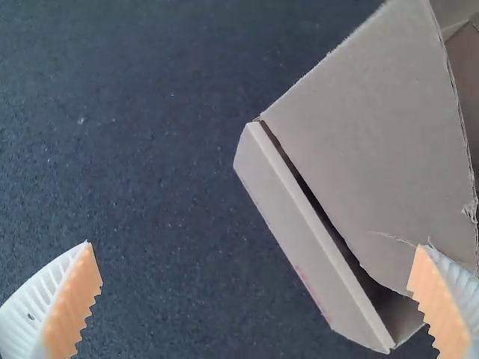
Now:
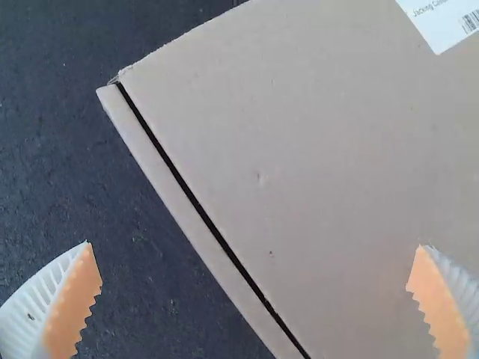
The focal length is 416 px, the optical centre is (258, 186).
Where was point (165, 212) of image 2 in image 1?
[253, 213]
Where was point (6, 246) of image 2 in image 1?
[113, 233]
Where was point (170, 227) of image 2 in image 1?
[256, 224]
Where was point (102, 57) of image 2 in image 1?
[203, 90]
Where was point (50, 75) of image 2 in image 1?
[158, 99]
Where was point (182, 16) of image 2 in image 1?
[265, 64]
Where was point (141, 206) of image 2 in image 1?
[235, 207]
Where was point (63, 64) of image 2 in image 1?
[170, 92]
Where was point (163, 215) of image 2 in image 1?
[251, 214]
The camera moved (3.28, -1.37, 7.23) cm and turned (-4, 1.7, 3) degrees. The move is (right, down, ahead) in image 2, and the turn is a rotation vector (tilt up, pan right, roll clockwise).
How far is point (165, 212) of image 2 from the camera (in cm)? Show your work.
Match in image 1: (253, 213)
Lens distortion: small
Without the rotation = (253, 213) rotated by (4, -1.7, -3) degrees = (241, 184)
Shift in x = 241 - 165 = 76 px
Pixels from centre = 241 - 258 = -17 px
Depth = (focal length * move right - pixels from centre * move ahead) / shift = (416 * 3.28 - (-17) * 7.23) / 76 = (1364.48 - (-122.91)) / 76 = 1487.39 / 76 = 19.6 cm
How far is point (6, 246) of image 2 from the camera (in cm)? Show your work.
Match in image 1: (113, 233)
Lens distortion: too large to triangulate
Depth by eye ≈ 17.4 cm
